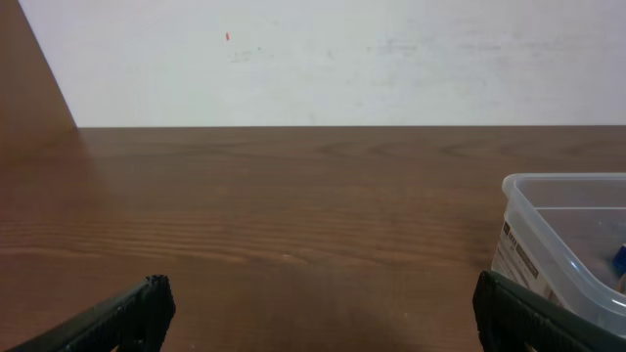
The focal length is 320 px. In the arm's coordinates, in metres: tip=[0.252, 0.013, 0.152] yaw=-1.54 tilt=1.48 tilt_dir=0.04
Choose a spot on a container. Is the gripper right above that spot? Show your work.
Container: at (549, 257)
Spot straight below the gripper: below the image
Offset right in the image ≈ 0.148 m
Offset up in the image ≈ 0.080 m
Image right, in the arm's axes = (cos(yaw), sin(yaw)) = (cos(-1.54), sin(-1.54)) = (0.031, -1.000)
Image up, in the arm's axes = (-sin(yaw), cos(yaw)) = (1.000, 0.031)
Move = offset right × image right + offset up × image up = 0.148 × (0.031, -1.000) + 0.080 × (1.000, 0.031) = (0.085, -0.146) m
Target = tip + move = (0.252, 0.013) + (0.085, -0.146) = (0.337, -0.133) m
Distance to move = √(0.085² + (-0.146)²) = 0.169 m
Lined up (within 0.02 m)? 0.169 ≥ 0.02, so no
